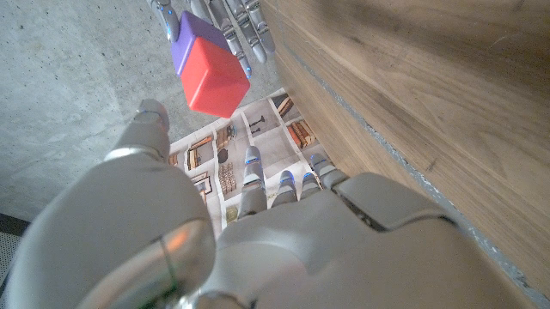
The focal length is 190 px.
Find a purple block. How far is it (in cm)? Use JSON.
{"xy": [195, 28], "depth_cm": 16.7}
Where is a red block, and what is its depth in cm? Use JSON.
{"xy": [216, 85], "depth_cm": 15.0}
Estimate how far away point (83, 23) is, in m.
0.64
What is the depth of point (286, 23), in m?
0.51
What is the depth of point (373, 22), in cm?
22.1
